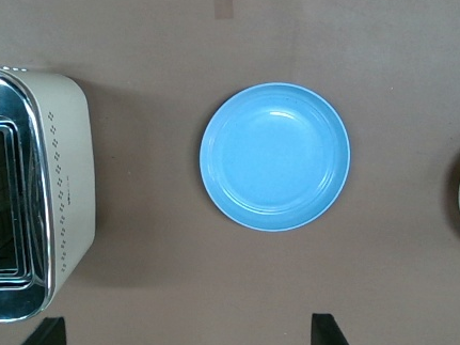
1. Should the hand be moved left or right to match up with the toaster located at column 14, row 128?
Left
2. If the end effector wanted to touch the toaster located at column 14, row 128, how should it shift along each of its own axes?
Left 17.2 cm, up 7.9 cm, forward 21.1 cm
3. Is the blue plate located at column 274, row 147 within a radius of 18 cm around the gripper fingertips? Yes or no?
No
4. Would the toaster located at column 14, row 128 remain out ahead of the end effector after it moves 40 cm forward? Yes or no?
No
